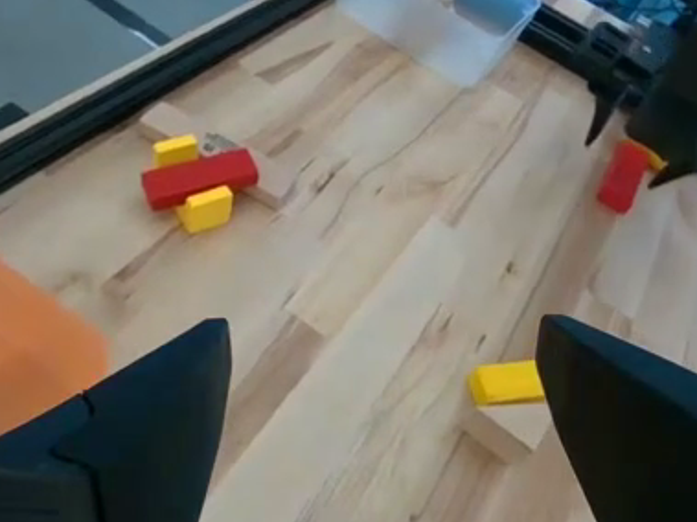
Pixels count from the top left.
To keep clear of the wood block at [166, 122], should the operator jog the gripper to the right or left, as seen in the camera image? Right.
Scanning the photo from its left edge to its right, does the centre come before or after the wood block at [166, 122]? After.
If the yellow block at [206, 208] were pushed to the left in the image, would it end up nearer the photo's centre? No.
